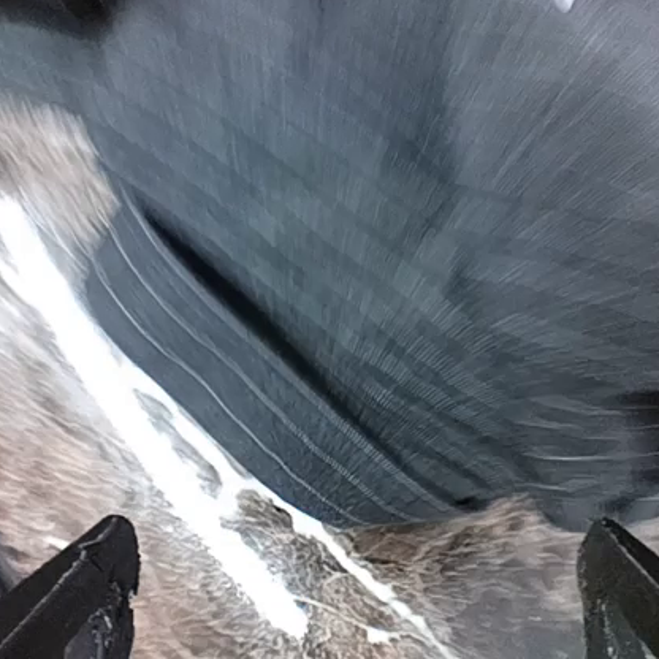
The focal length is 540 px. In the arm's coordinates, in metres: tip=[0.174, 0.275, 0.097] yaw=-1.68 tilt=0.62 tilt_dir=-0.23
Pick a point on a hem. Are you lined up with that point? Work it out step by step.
Hem: at (342, 423)
Spot straight below the gripper: (341, 483)
Gap right in the image ≈ 0.000 m
Gap up in the image ≈ 0.020 m
Image right, in the arm's axes = (cos(yaw), sin(yaw)) = (cos(-1.68), sin(-1.68)) = (-0.109, -0.994)
Image up, in the arm's axes = (-sin(yaw), cos(yaw)) = (0.994, -0.109)
Move = gap right × image right + gap up × image up = 0.000 × (-0.109, -0.994) + 0.020 × (0.994, -0.109) = (0.020, -0.002) m
New position = tip + move = (0.174, 0.275) + (0.020, -0.002) = (0.194, 0.273) m
Distance to move = √(0.020² + (-0.002)²) = 0.02010 m
Lined up (within 0.02 m)? 0.02010 ≥ 0.02, so no
